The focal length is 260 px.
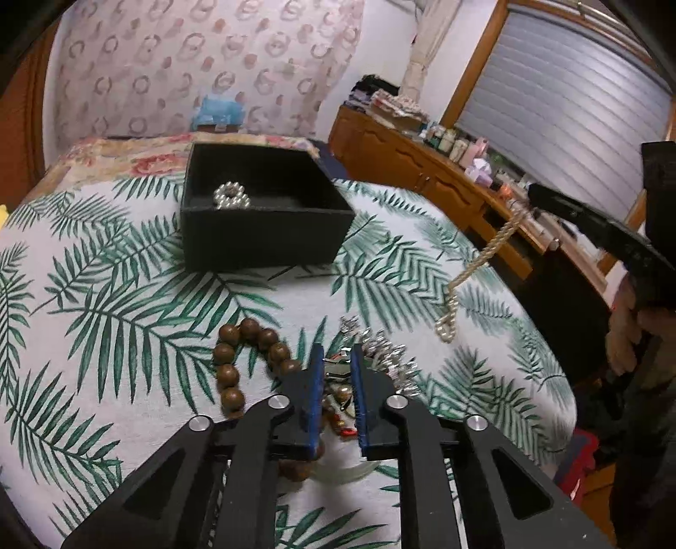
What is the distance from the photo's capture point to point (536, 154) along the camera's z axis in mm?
1094

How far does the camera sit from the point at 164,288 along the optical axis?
0.155m

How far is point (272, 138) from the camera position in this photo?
1.224m

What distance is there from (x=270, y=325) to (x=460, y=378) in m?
0.161

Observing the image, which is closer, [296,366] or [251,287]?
[296,366]

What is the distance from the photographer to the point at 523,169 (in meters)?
1.203

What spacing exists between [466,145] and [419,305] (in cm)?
161.5

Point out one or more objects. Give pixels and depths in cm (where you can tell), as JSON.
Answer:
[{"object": "pale bangle", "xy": [342, 473]}, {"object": "black box", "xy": [266, 241], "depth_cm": 17.9}, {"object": "spiky silver ornament", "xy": [385, 355]}, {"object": "brown wooden bead bracelet", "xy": [228, 372]}, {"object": "pearl necklace", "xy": [479, 260]}]

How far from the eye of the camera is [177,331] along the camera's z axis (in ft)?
0.458

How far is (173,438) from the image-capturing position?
0.055 meters

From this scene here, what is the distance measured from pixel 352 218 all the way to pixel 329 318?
0.078m

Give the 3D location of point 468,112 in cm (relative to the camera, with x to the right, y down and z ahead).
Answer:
(95.5, -127.9, 140.0)

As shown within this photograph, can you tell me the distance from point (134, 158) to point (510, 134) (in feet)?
6.855

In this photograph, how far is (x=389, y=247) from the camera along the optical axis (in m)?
0.286

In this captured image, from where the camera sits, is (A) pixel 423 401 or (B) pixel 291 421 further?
(A) pixel 423 401

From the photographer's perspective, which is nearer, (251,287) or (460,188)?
(251,287)

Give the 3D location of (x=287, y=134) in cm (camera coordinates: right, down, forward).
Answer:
(-40.7, -123.7, 181.1)

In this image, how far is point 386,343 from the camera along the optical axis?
19.1cm
